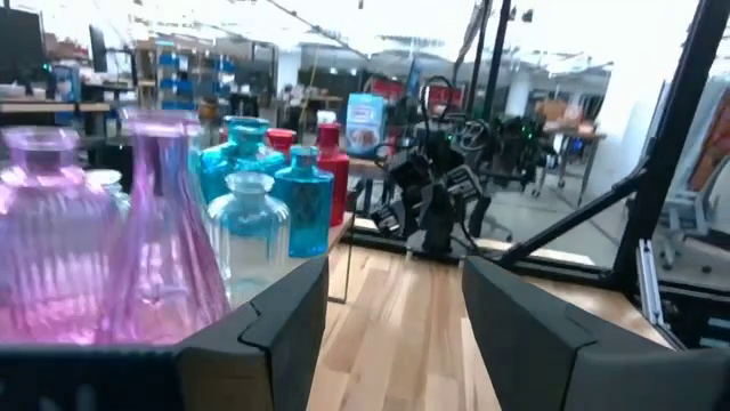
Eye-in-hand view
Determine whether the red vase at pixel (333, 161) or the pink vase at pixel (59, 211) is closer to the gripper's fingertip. the pink vase
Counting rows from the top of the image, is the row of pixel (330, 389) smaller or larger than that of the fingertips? larger
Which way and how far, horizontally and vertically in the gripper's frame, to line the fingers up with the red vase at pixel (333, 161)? left: 52 mm, down: 44 mm
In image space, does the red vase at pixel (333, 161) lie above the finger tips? yes
